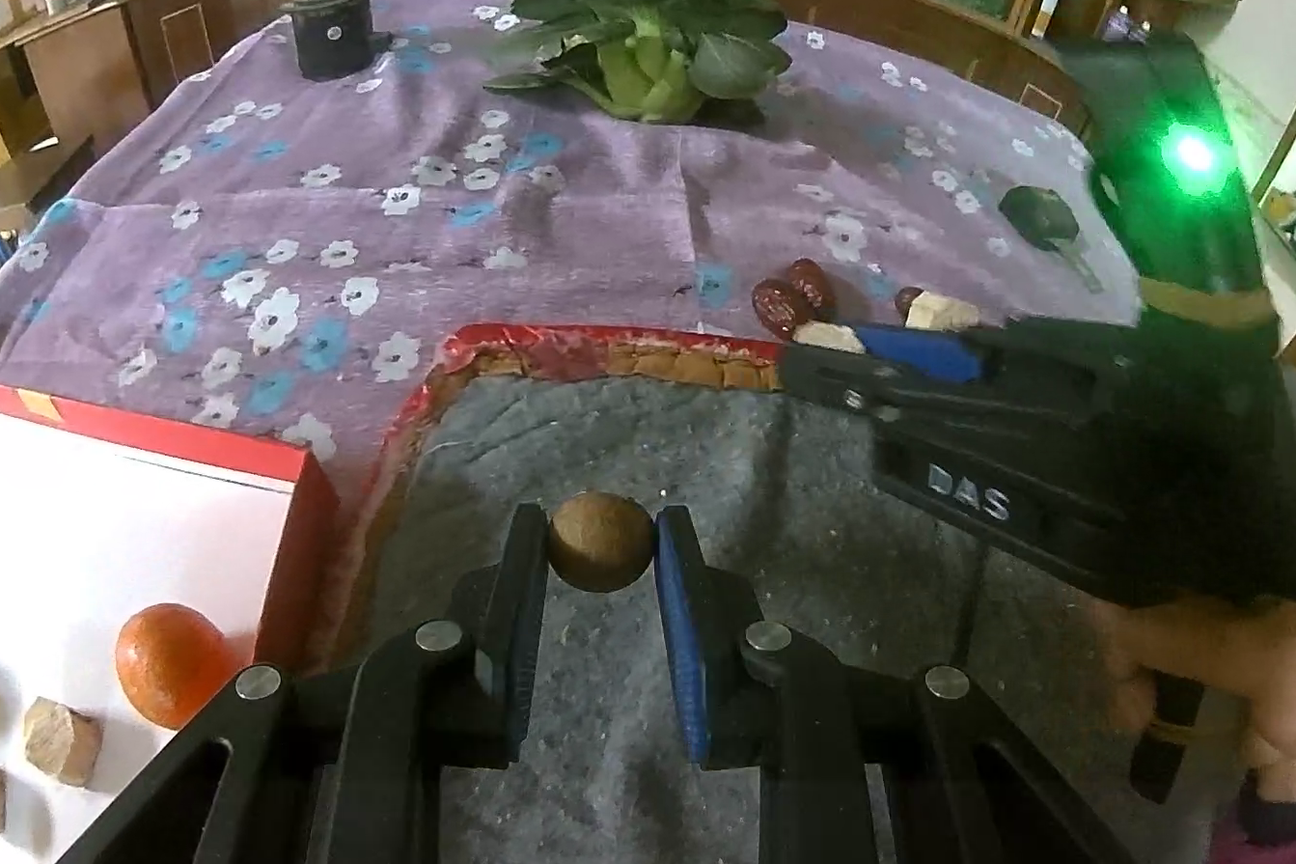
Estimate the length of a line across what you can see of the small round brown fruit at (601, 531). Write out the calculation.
Actual size: about 1.9 cm
Edges: (601, 492), (601, 593)
Size in the image = 593 - 492 = 101 px
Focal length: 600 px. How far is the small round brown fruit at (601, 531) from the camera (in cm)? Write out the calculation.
Distance from the camera = focal length * actual size / size in the image = 600 * 1.9 / 101 = 11.3 cm
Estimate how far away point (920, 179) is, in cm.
33.3
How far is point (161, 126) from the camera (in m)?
0.299
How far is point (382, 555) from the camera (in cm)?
15.6
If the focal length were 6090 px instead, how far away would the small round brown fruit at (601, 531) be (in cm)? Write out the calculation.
Distance from the camera = focal length * actual size / size in the image = 6090 * 1.9 / 101 = 114.6 cm
